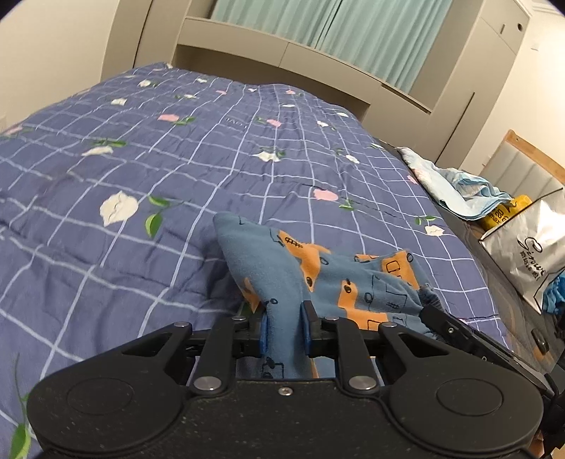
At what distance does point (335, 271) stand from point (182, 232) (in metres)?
0.15

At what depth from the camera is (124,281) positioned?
0.19 m

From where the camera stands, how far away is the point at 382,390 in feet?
0.19

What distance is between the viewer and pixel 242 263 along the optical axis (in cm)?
17.3

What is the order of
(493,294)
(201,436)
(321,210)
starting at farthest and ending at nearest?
1. (493,294)
2. (321,210)
3. (201,436)

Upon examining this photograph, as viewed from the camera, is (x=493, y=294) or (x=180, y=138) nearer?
(x=180, y=138)

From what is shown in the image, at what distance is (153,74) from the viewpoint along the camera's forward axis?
2.514 feet

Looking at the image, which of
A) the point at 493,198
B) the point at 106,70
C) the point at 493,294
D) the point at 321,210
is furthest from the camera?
the point at 106,70

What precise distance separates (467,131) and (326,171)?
2073mm

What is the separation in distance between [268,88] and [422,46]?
1.76 meters

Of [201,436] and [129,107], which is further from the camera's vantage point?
[129,107]

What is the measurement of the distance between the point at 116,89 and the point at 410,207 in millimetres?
823

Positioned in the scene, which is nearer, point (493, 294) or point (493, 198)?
point (493, 294)

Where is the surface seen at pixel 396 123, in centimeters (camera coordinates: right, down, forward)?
(81.5, -89.7, 169.7)

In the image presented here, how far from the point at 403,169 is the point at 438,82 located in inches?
64.74

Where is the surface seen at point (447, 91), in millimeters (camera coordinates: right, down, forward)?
(1239, -1169, 1497)

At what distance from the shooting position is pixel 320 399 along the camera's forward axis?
5.5cm

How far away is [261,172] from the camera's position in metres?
0.41

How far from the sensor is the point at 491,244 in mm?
674

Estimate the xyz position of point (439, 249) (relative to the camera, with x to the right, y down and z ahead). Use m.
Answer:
(0.277, 0.008, 0.420)

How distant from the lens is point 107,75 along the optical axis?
126.5 cm

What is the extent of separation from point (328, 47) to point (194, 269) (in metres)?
2.21

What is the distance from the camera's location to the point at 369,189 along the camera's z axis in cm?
50.5
